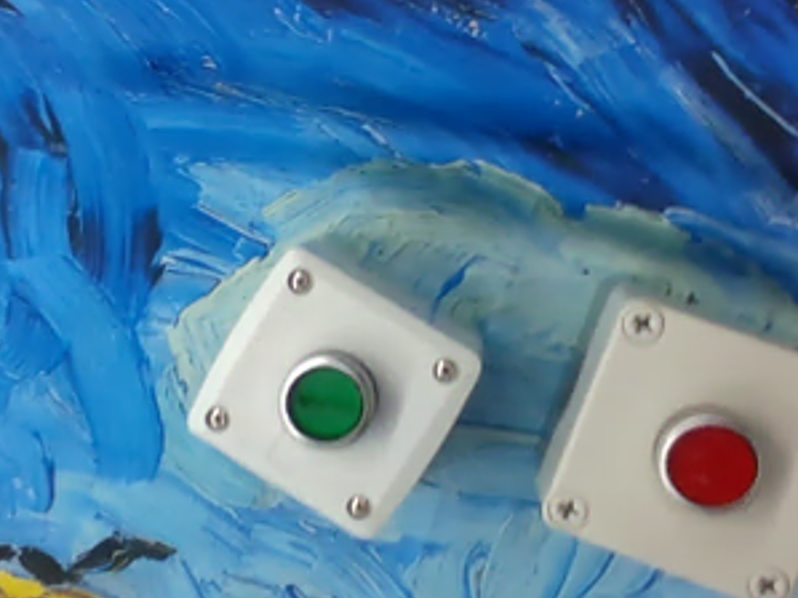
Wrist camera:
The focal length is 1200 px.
**To pick up the red button, how wide is it across? Answer in centimetres.**
roughly 2.3 centimetres

